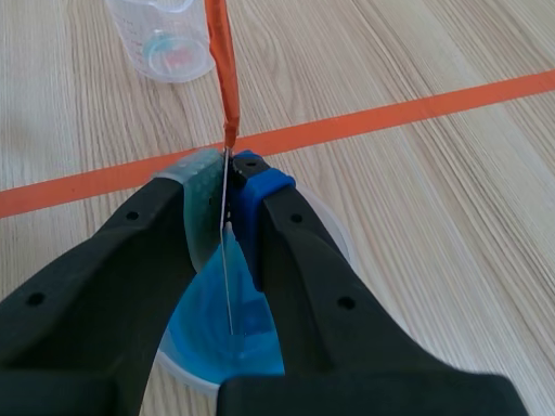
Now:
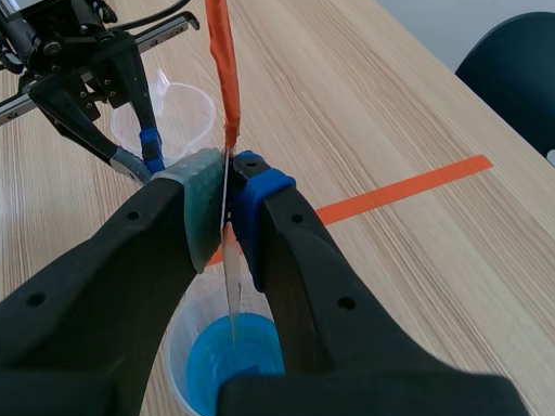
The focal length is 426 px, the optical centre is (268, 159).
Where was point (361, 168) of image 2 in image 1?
[413, 69]
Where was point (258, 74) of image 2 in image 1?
out of view
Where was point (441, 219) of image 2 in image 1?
[514, 139]
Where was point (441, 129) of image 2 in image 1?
[519, 32]
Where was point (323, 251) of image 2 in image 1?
on the gripper
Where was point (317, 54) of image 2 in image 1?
out of view
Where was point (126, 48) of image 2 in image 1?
out of view
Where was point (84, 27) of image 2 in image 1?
out of view
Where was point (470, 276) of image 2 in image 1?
[548, 213]
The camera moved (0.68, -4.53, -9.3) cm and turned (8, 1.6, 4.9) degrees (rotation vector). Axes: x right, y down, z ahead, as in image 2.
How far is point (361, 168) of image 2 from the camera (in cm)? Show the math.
Same point in image 1: (413, 69)
Lens distortion: small
Corrected for the turn = (413, 69) rotated by (-8, -1.6, -4.9) degrees = (392, 119)
Shift in y = 119 - 168 = -49 px
Pixels from centre = 119 - 159 = -40 px
Depth = (focal length × move down - pixels from centre × move ahead) / shift = (426 × (-4.53) - (-40) × (-9.3)) / (-49) = (-1929.78 - 372) / (-49) = -2301.78 / (-49) = 47.0 cm
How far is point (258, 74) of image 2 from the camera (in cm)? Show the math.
Same point in image 1: out of view, so can't triangulate
Estimated depth ≈ 56.0 cm
